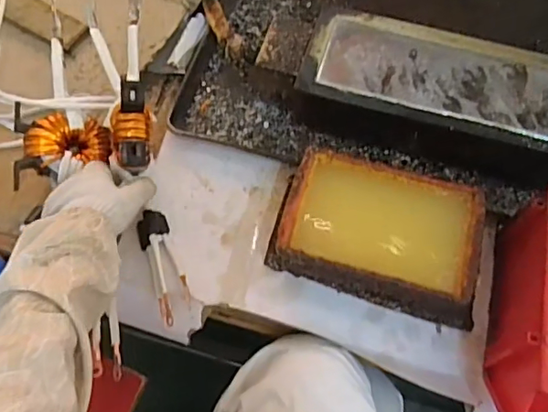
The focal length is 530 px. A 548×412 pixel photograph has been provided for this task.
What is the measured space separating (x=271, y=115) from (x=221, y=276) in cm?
22.0

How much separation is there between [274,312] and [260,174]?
0.17 metres

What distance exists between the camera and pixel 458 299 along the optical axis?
20.13 inches

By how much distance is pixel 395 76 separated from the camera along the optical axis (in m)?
0.61

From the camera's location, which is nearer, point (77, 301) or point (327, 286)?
point (77, 301)

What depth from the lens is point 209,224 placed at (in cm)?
61.5

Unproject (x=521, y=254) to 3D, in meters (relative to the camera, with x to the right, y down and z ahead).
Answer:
(0.250, 0.050, 0.531)

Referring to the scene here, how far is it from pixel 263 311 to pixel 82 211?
8.31 inches

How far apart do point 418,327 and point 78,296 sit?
344mm

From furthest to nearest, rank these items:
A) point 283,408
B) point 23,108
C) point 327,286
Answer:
point 23,108
point 327,286
point 283,408

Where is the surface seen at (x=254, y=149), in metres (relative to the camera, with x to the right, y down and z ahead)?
(-0.023, -0.069, 0.654)

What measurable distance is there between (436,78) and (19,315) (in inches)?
19.15

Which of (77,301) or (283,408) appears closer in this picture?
(77,301)

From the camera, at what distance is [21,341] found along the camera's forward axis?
36.4 cm

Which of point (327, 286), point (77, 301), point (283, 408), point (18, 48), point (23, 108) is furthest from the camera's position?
point (18, 48)

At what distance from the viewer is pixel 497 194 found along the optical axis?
62.2 centimetres

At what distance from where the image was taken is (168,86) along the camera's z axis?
728 mm

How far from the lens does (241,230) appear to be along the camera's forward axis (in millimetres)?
611

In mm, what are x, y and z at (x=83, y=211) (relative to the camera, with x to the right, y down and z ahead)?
(-167, 5, 475)

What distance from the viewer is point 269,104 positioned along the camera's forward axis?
0.69 metres

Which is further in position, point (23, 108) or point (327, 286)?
point (23, 108)

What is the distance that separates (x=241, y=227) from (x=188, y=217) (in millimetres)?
63

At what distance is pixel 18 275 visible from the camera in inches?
16.55
